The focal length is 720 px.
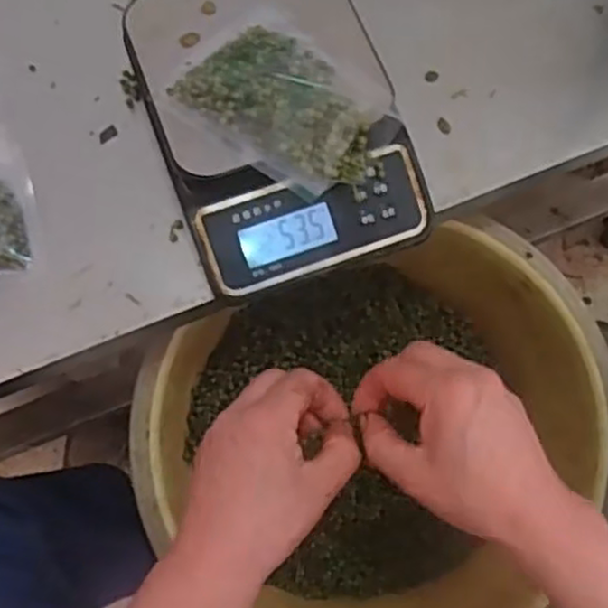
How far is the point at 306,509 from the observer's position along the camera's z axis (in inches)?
14.45

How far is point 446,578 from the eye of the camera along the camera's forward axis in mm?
652

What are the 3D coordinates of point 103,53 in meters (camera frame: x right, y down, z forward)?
(-0.148, -0.184, 0.546)

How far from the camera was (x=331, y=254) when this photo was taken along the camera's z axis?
47.0 cm

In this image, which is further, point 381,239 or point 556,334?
point 556,334

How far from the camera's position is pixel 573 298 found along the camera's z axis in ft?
1.87

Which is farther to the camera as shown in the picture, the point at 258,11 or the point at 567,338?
the point at 567,338

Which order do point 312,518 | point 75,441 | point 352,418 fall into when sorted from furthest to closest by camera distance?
point 75,441
point 352,418
point 312,518

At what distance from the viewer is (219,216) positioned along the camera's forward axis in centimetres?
45.8

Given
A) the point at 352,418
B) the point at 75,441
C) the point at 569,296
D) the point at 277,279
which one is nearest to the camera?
the point at 352,418

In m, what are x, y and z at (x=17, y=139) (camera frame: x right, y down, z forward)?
(-0.199, -0.114, 0.513)

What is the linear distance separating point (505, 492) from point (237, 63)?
0.29 m

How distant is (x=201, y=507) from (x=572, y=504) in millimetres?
189

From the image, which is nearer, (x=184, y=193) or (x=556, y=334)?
(x=184, y=193)

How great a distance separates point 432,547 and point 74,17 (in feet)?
1.76

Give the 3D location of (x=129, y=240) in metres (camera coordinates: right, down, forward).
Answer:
(-0.116, -0.042, 0.485)

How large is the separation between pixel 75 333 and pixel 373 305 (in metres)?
0.27

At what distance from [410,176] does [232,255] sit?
12.6 cm

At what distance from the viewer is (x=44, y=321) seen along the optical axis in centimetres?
46.7

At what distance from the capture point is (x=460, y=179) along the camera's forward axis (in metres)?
0.50

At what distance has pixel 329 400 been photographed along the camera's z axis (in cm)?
41.9

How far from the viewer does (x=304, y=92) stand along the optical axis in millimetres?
438

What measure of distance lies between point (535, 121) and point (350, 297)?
0.21 meters
